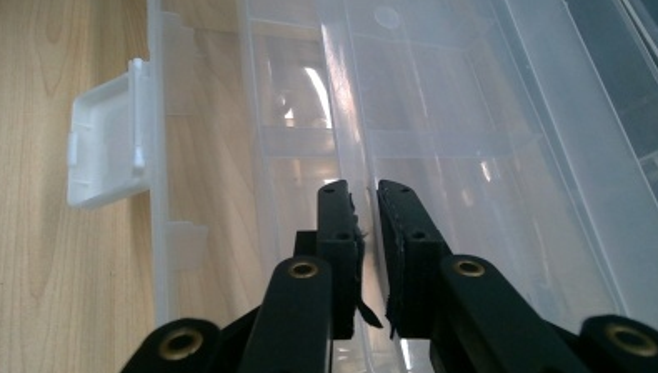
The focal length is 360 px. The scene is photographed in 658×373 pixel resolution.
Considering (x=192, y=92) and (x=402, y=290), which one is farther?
(x=192, y=92)

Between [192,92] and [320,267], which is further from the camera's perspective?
[192,92]

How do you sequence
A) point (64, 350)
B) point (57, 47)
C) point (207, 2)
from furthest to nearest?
point (207, 2)
point (57, 47)
point (64, 350)

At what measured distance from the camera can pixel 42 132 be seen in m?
0.247

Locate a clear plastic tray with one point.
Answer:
[480, 152]

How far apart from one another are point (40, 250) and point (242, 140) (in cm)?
15.0

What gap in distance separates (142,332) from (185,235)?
104mm

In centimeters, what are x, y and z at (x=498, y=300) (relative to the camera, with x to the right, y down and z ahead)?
(2.9, 2.0, 6.2)

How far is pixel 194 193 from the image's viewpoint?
0.874ft

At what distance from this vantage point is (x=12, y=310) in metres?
0.206

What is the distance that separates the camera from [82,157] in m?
0.194

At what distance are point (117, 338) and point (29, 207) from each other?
3.95 inches

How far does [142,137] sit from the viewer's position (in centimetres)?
17.1

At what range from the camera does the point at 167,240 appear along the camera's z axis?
0.153 m

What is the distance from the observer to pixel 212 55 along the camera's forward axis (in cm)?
31.9

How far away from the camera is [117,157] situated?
0.185 metres

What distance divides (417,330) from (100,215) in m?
0.234

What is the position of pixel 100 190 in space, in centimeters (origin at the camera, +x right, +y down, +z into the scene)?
(-11.4, 0.2, 18.1)
